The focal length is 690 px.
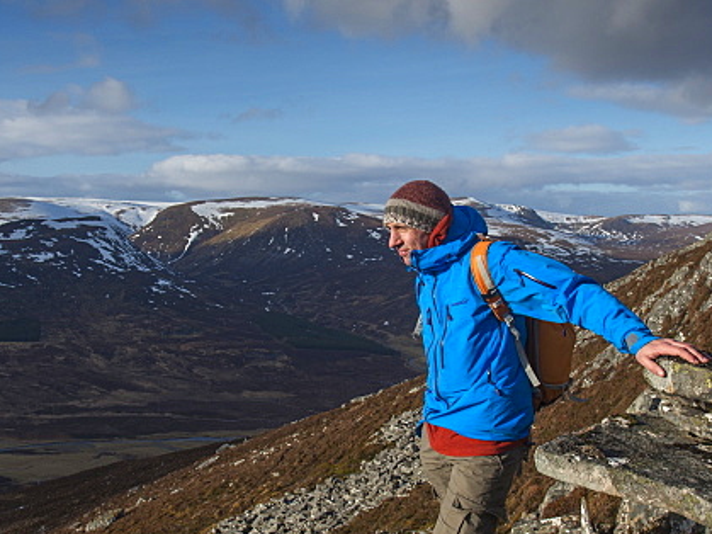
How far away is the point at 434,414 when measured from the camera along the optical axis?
6.42 m

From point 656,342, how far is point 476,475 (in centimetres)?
193

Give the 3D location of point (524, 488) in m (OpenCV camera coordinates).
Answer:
(4.76, 6.48, 20.04)

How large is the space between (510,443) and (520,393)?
1.50 feet

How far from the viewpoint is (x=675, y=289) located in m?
45.2

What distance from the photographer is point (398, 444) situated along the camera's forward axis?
35482mm

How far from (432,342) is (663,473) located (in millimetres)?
2733

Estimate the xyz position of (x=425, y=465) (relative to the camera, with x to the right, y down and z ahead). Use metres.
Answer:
(0.65, 1.96, 6.71)

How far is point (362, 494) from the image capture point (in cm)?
3011

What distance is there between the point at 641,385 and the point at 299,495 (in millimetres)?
15927

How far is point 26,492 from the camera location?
72265 mm

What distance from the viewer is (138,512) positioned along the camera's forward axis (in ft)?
126

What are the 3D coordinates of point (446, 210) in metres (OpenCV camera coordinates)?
(0.81, -0.50, 6.64)

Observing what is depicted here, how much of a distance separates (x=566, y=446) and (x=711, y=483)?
4.64 feet

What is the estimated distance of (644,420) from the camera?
8799 millimetres

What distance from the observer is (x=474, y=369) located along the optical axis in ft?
20.3

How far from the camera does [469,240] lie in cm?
662

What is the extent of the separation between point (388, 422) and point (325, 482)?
24.6ft
